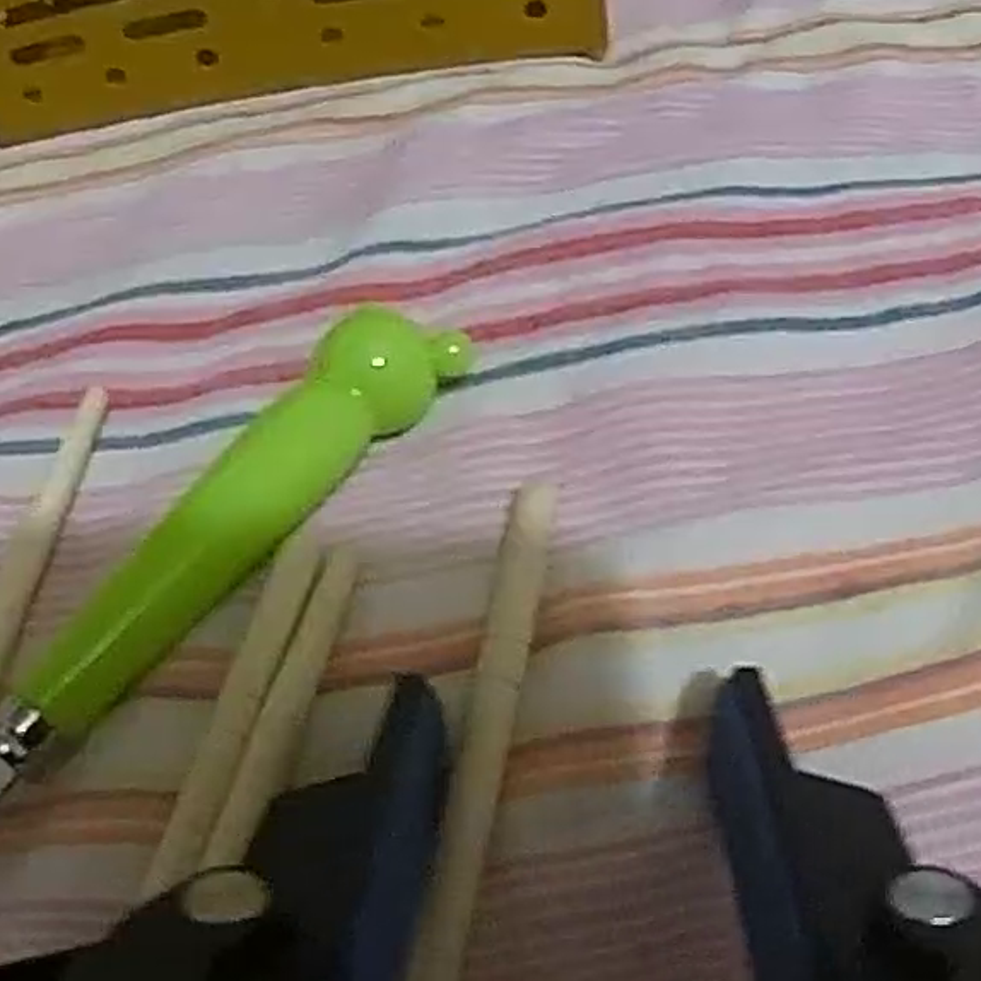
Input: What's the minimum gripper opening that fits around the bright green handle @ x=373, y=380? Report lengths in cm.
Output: 1.4 centimetres
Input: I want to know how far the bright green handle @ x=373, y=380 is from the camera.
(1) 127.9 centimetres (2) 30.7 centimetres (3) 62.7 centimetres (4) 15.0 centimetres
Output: (4) 15.0 centimetres
